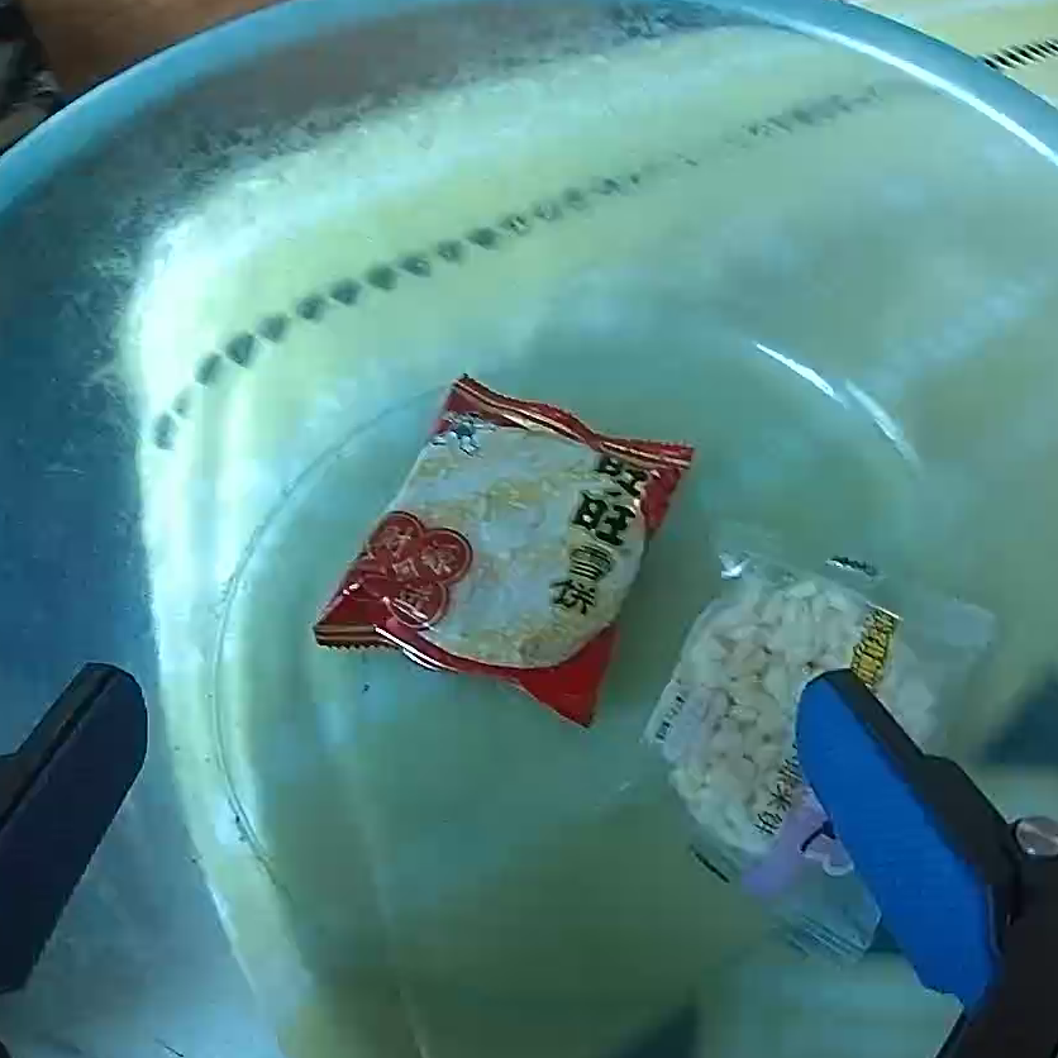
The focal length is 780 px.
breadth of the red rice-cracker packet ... 6.7 cm
